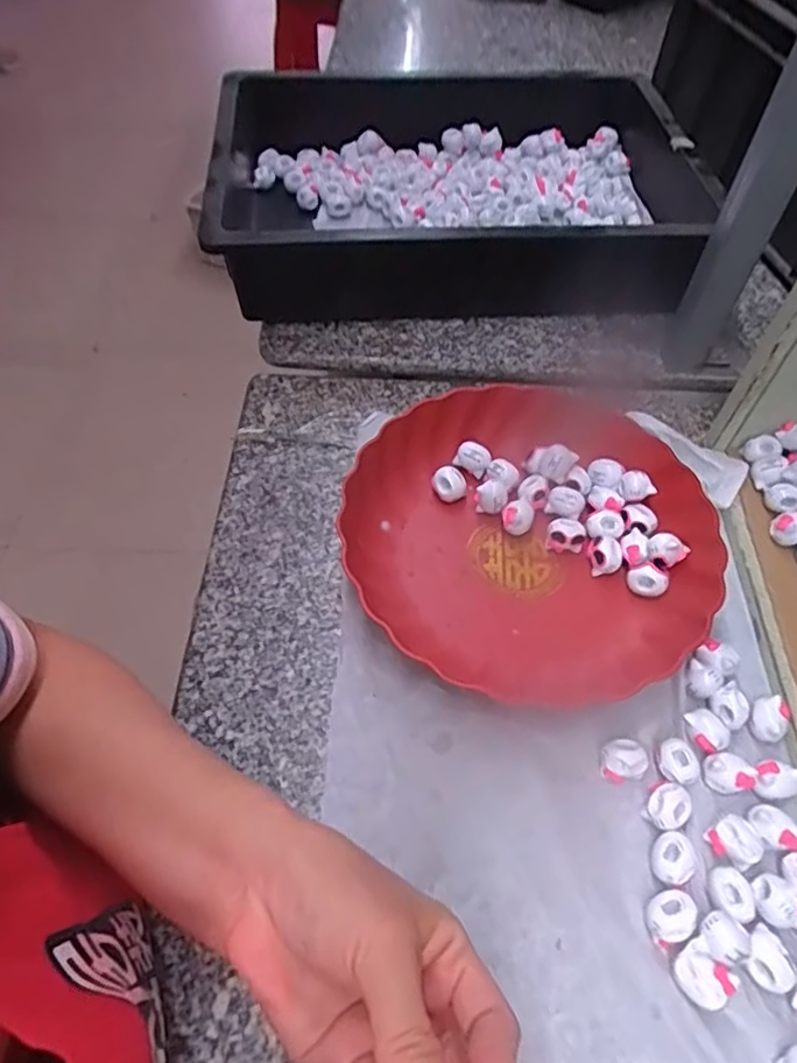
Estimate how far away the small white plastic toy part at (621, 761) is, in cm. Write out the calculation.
Endpoints: (599, 761), (649, 761)
True size ≈ 2.9 cm
Size in pixels = 649 - 599 = 50 px
Focal length ≈ 650 px
Distance from the camera = focal length * true size / size in pixels = 650 * 2.9 / 50 = 37.7 cm
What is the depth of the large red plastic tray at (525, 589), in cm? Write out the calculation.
Endpoints: (342, 546), (726, 546)
True size ≈ 26.6 cm
Size in pixels = 726 - 342 = 384 px
Distance from the camera = focal length * true size / size in pixels = 650 * 26.6 / 384 = 45.0 cm
